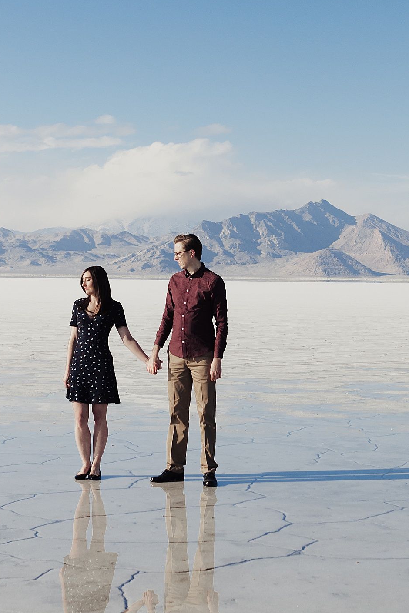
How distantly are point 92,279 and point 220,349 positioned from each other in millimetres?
942

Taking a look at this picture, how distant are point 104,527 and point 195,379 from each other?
5.15ft

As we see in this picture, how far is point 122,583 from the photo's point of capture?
4081 mm

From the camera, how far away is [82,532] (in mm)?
4914

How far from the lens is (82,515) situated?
5292 millimetres

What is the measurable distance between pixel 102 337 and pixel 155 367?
1.28 feet

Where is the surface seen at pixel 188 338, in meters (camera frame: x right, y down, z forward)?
(-0.11, 0.21, 6.35)

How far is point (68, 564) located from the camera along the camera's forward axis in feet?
14.3

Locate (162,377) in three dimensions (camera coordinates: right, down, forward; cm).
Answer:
(-51, 87, 1228)

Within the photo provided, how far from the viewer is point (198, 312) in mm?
6364

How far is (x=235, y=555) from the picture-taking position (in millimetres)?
4575

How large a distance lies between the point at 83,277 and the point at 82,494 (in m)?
1.41

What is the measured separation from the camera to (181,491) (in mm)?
5998

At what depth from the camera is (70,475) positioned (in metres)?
6.32

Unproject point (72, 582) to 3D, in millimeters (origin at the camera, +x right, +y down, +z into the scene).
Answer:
(-534, 1121, 4077)

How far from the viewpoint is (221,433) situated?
8081 mm
